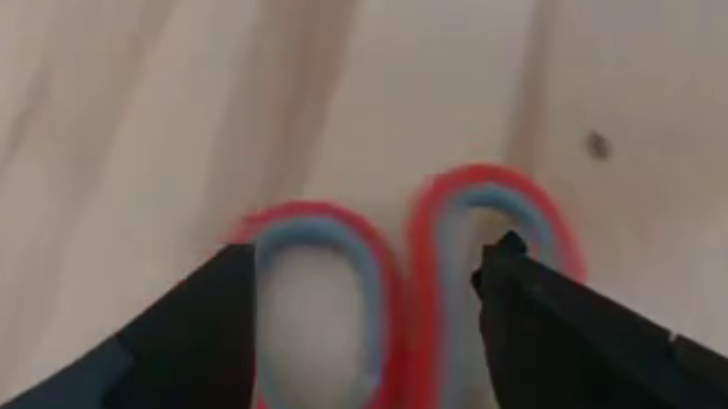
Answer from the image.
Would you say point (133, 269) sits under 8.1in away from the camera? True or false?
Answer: True.
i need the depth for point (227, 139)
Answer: 160mm.
